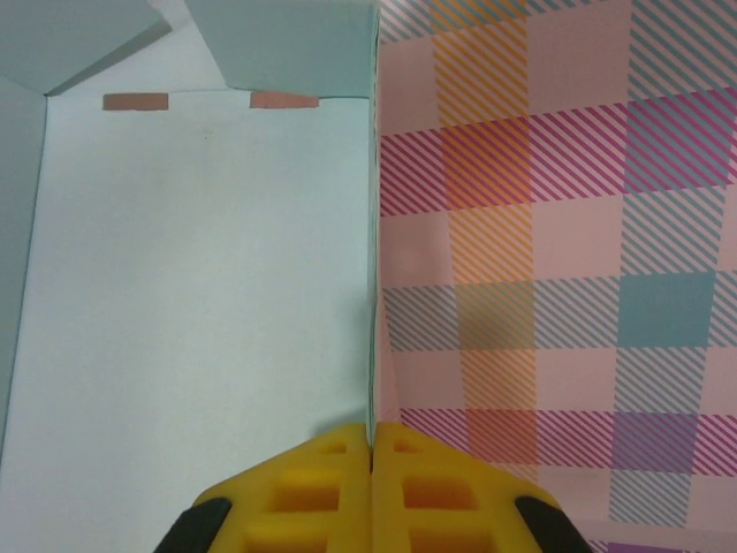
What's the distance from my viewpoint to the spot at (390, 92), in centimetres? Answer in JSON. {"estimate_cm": 46.9}
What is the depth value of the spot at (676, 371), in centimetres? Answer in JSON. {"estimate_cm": 50.9}
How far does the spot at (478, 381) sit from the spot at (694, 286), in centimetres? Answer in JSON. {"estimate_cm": 25.7}
